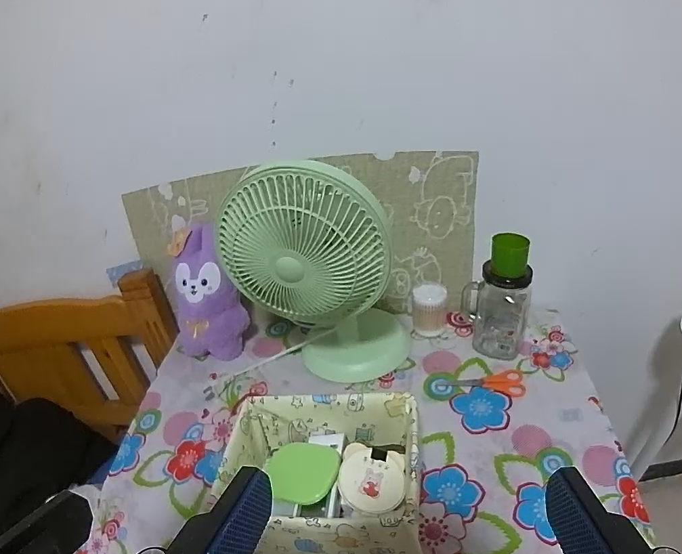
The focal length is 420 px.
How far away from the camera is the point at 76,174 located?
64.7 cm

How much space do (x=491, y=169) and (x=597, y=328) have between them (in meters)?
0.395

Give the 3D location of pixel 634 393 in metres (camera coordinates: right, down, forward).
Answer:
(0.688, 0.248, 0.778)

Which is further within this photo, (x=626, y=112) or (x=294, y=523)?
(x=626, y=112)

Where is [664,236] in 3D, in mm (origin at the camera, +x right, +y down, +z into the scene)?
(577, -107, 597)

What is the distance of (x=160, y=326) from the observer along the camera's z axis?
2.403 feet

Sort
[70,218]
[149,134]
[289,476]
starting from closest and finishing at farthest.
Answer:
[289,476] < [149,134] < [70,218]

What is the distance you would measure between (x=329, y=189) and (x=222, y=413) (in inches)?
14.06

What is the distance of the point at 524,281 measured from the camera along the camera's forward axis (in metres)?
0.525

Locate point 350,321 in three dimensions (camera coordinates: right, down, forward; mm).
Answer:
(14, 66, 621)

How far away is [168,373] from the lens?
672mm

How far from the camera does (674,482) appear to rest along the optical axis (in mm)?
934

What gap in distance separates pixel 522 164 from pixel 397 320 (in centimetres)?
32.2

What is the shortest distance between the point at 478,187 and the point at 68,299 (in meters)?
0.815

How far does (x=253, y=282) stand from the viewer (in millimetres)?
493

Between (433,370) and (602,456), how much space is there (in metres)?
0.271

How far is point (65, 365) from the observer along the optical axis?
83.5cm

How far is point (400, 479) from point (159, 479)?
0.328m

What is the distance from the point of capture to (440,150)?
595mm

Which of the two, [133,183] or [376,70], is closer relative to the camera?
[376,70]

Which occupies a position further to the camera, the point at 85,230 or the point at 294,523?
the point at 85,230

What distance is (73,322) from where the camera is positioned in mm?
757

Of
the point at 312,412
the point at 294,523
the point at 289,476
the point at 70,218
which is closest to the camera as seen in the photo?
the point at 294,523
